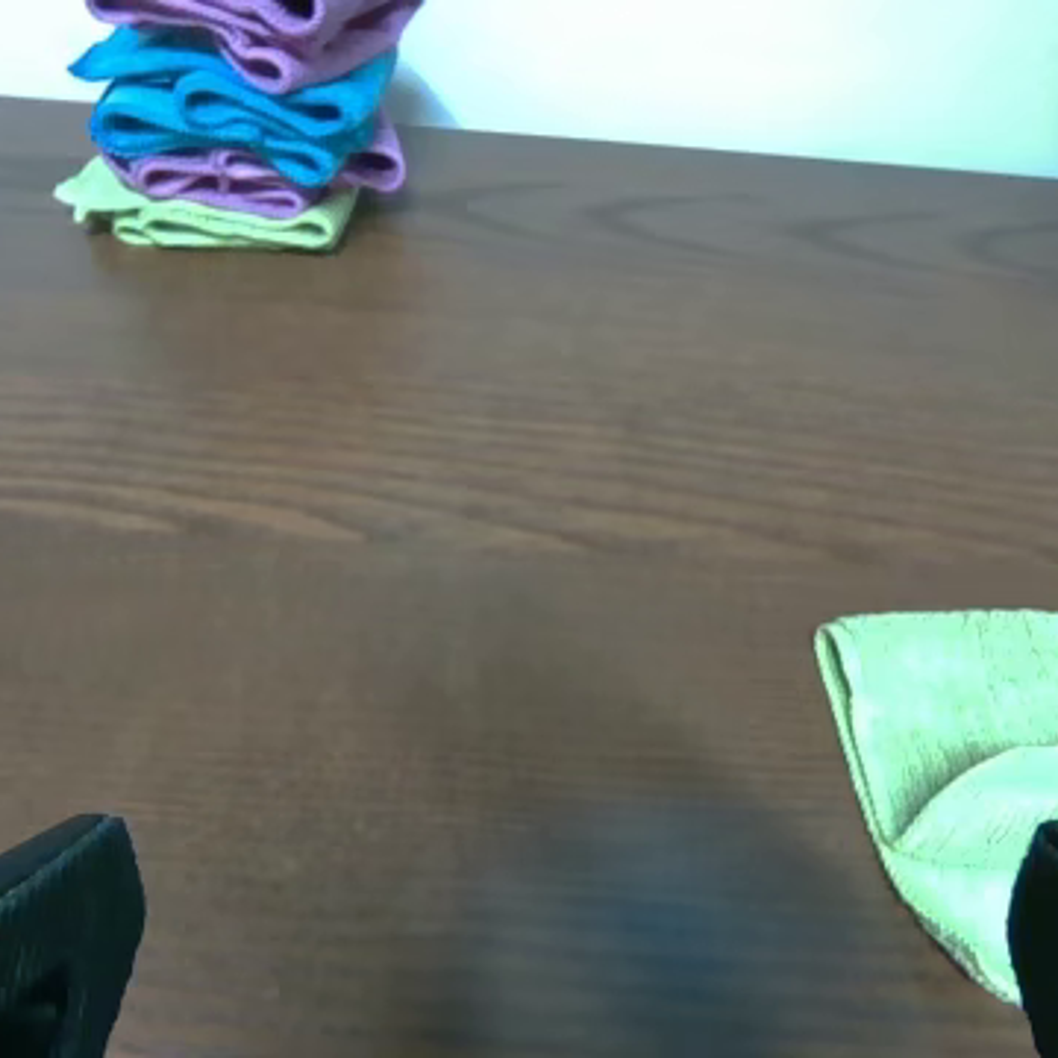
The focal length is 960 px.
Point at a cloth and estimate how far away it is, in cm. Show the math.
Position in the image: (154, 221)
Opposite edges: (54, 194), (346, 228)
Span in the image = sqrt((346 - 54)^2 + (228 - 194)^2) = 294 px
True span ≈ 13.8 cm
Depth = focal length * true span / span in the image = 960 * 13.8 / 294 = 45.1 cm
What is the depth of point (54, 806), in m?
0.242
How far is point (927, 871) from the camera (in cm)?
24.8
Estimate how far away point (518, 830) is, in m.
0.249
